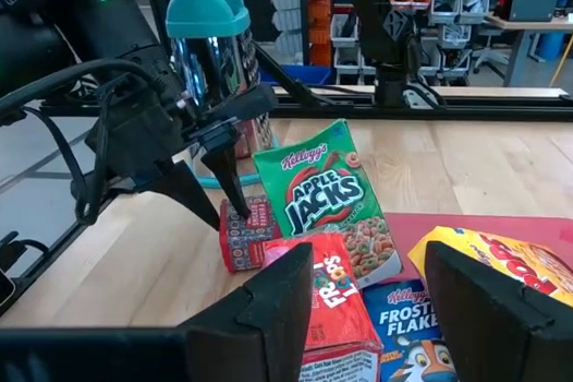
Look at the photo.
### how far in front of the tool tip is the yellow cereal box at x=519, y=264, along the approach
11.1 cm

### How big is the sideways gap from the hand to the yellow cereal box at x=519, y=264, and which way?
11.5 cm right

